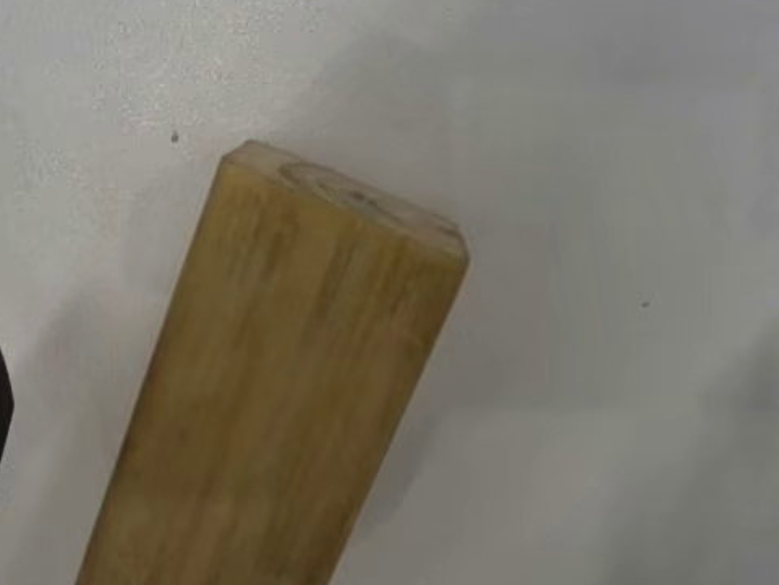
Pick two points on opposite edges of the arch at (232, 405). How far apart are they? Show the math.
Actual size ≈ 2.8 cm
Edges: (147, 371), (381, 464)
Apparent size = √((381 − 147)² + (464 − 371)²) = 252 px
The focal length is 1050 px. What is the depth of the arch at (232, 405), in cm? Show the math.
Depth = focal length × actual size ÷ apparent size = 1050 × 2.8 ÷ 252 = 11.7 cm
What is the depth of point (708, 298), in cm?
14.2
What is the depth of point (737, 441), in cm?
14.9
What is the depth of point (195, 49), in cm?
13.4
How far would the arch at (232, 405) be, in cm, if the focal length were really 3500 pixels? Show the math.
Depth = focal length × actual size ÷ apparent size = 3500 × 2.8 ÷ 252 = 38.9 cm
